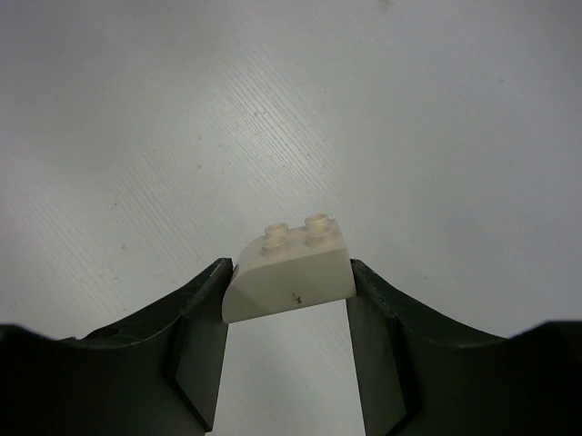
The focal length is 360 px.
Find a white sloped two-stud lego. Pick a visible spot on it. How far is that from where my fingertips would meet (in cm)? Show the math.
Where the fingertips would meet: pixel (287, 266), depth ≈ 14.9 cm
White sloped two-stud lego: pixel (289, 268), depth ≈ 12.0 cm
Forward = object depth - fingertip depth = 12.0 - 14.9 = -2.9 cm
Right of the fingertips ≈ 0.1 cm
Down from the fingertips ≈ -0.3 cm
Total distance = √(forward² + right² + down²) = √((-2.9)² + 0.1² + (-0.3)²) = 2.9 cm
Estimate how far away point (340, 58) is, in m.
0.33
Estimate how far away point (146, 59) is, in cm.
31.0
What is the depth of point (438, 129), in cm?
32.9
